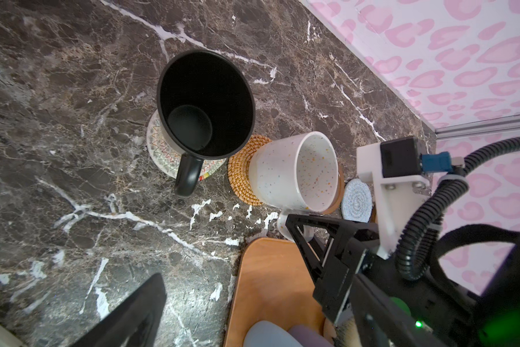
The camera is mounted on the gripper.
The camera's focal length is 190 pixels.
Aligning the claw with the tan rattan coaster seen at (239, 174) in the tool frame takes 1.0 inches left and 1.8 inches down.
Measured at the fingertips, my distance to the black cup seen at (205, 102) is 8.2 inches.
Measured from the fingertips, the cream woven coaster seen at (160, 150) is 8.0 inches away.
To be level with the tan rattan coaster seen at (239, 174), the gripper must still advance 7.9 inches.
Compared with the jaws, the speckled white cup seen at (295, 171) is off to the right.
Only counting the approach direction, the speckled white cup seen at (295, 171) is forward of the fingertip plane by 4.9 inches.
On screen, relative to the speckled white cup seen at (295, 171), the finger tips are lower.
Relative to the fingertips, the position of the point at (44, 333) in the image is lower.
